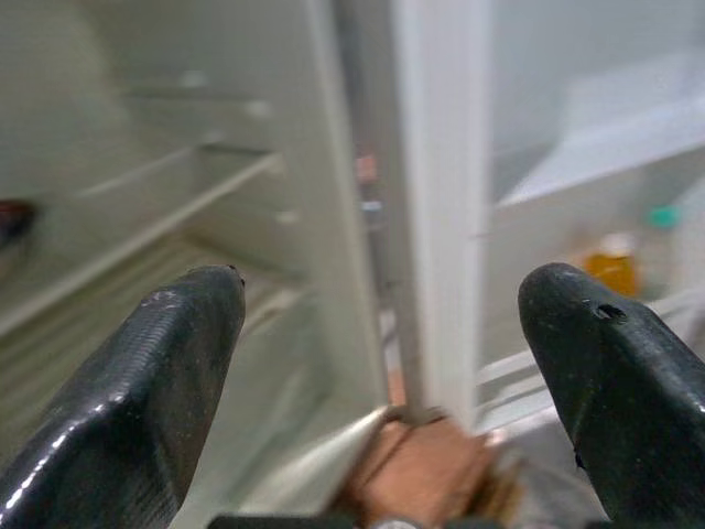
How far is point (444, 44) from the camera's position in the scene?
1.041ft

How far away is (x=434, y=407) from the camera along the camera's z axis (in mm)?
663

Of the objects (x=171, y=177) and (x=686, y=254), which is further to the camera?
(x=686, y=254)

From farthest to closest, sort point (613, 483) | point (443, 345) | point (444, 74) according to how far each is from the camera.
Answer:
point (443, 345), point (444, 74), point (613, 483)

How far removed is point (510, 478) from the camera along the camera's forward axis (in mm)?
804

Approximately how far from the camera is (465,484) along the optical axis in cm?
69.8

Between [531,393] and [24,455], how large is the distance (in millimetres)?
638

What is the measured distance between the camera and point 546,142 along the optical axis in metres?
0.457

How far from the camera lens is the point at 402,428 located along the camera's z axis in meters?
0.721

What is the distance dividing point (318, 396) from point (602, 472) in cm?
66.0

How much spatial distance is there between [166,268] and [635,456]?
2.071 ft

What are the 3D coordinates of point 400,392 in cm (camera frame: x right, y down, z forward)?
(6.9, 19.3, 67.1)

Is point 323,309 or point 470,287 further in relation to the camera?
point 323,309

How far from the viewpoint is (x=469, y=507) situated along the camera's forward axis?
2.413ft

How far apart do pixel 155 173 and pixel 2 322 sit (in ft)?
0.528

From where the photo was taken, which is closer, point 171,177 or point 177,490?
point 177,490

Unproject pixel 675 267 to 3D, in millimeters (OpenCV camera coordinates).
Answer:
(422, 4, 581)

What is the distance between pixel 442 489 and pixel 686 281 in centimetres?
43.7

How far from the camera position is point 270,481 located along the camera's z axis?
620mm

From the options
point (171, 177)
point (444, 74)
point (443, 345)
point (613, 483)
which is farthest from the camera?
point (443, 345)

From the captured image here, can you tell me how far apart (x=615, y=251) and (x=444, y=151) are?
303 mm

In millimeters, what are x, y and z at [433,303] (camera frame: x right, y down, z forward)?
(89, 44, 502)

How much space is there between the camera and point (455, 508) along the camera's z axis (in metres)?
0.689
